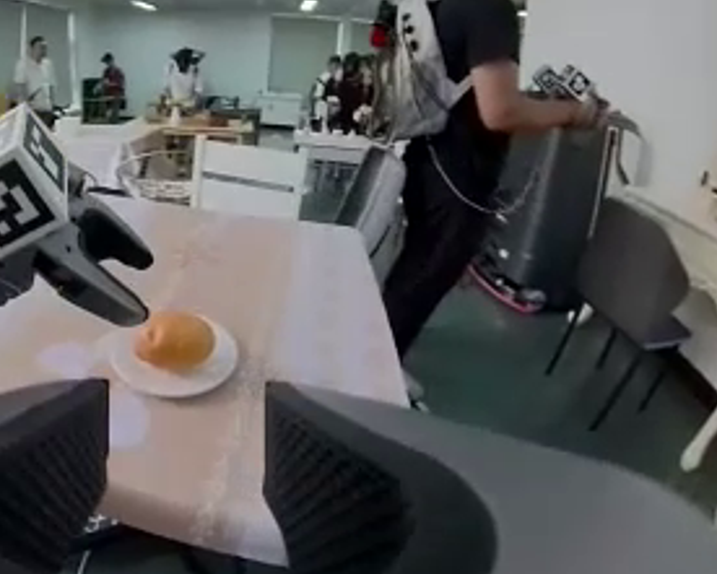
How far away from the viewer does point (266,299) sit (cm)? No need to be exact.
60cm from the camera.
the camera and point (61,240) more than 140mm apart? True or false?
True
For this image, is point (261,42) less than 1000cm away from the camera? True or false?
True
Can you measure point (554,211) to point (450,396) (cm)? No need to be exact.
About 111cm apart.
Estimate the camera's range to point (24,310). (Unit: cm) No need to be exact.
Roughly 41cm from the viewpoint.
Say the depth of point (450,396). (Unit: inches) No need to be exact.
It's about 66in away.
